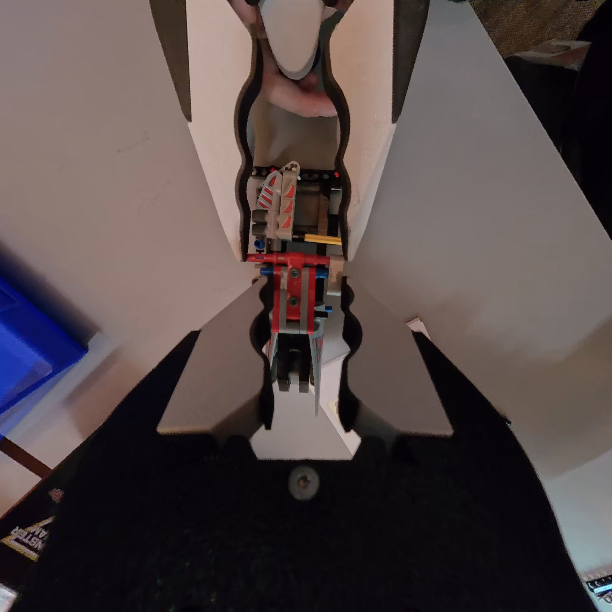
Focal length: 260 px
How far away does the surface at (235, 348) sit from the point where this was shot? Answer: 3.4 in
For this image, determine the depth of the surface at (110, 107). Answer: 7.9 in
Let me know the depth of the surface at (164, 156). Answer: 8.3 in
